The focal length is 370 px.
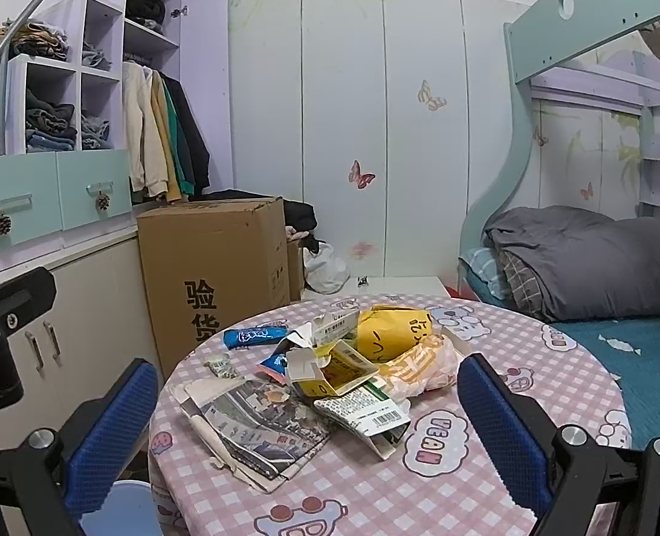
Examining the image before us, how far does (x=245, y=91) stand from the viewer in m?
1.655

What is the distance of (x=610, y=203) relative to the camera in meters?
1.610

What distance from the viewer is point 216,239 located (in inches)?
43.91

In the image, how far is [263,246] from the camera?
112.7 cm

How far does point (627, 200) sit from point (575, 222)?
622 millimetres

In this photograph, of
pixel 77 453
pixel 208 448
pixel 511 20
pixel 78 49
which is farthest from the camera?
pixel 511 20

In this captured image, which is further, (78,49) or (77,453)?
(78,49)

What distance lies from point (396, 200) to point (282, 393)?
4.903 ft

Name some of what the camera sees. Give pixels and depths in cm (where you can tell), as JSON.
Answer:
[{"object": "desk", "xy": [367, 535], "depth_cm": 22.1}, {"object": "orange film wrapper", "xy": [427, 371]}]

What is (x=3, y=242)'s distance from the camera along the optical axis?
0.674 meters

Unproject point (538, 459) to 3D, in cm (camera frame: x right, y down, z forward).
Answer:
(4.6, 4.2, 6.5)

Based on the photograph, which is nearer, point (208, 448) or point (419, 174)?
point (208, 448)

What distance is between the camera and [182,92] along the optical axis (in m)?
1.500

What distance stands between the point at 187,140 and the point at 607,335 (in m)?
1.755

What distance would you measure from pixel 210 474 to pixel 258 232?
0.881 metres

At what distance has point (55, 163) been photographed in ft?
2.750

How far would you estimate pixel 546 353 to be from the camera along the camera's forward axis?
1.477 feet

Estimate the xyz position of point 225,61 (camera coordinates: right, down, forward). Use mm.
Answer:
(-499, -1002, 1559)
